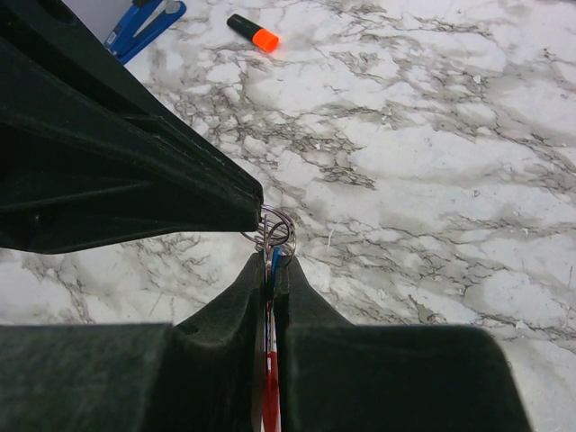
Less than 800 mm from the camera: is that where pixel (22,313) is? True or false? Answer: true
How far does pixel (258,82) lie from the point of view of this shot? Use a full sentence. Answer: From where the picture was taken, pixel (258,82) is about 501 mm away.
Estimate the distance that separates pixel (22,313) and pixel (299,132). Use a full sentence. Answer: Pixel (299,132) lies at a distance from pixel (22,313) of about 426 mm.
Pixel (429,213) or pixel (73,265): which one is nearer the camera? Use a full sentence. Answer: Of pixel (429,213) and pixel (73,265), the lower depth value goes to pixel (429,213).
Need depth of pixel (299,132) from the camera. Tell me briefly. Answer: The camera depth at pixel (299,132) is 452 mm.
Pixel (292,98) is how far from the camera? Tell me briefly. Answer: Pixel (292,98) lies at roughly 475 mm from the camera.
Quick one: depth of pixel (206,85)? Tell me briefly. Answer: From the lens, pixel (206,85) is about 524 mm away.
